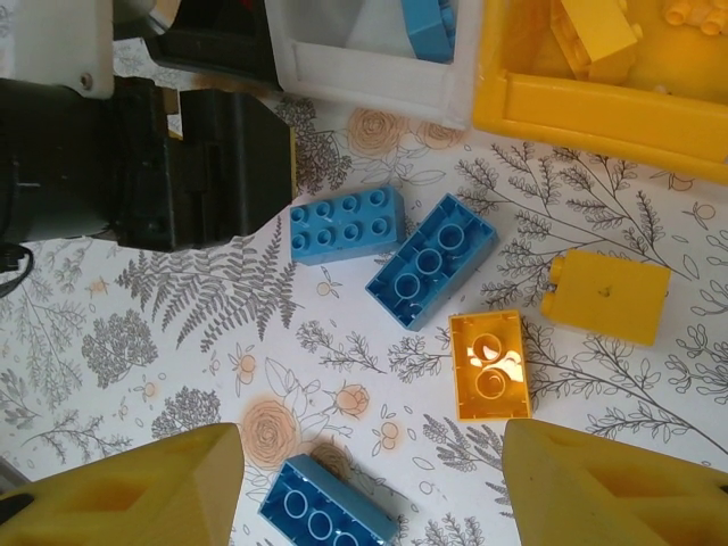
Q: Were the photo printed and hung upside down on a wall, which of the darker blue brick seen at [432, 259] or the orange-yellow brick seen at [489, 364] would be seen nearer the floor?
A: the darker blue brick
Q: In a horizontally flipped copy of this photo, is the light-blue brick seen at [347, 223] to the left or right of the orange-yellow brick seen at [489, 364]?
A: right
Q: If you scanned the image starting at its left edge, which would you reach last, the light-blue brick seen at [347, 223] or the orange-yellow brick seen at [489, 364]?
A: the orange-yellow brick
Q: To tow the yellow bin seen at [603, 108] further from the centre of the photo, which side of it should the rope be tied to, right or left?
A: right
